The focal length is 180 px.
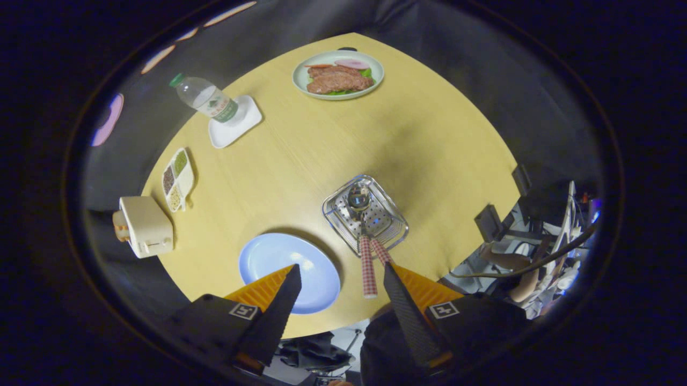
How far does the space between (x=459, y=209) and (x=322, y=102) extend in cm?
38.1

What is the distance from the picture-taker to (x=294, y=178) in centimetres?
31.4

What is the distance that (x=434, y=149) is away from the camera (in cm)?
31.0

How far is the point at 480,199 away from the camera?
30.2 centimetres

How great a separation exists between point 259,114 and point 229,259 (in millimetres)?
377

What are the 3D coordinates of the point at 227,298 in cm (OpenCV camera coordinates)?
(-7.4, 7.0, 7.2)

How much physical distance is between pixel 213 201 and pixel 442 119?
555 millimetres

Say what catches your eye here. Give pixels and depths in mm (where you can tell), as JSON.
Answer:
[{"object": "spoon", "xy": [358, 199]}, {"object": "counter", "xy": [429, 155], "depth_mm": 310}, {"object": "wire cutlery holder", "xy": [394, 217]}, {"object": "blue plate", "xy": [268, 254], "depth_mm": 301}]

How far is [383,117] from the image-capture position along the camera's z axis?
0.314m

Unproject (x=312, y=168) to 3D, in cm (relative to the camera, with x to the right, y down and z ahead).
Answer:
(-6.5, -6.8, 31.4)

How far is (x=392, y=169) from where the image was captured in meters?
0.310

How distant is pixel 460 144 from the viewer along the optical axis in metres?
0.309

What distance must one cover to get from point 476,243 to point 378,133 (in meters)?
0.340

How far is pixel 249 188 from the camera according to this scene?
31.3cm

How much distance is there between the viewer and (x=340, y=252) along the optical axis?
1.013 ft
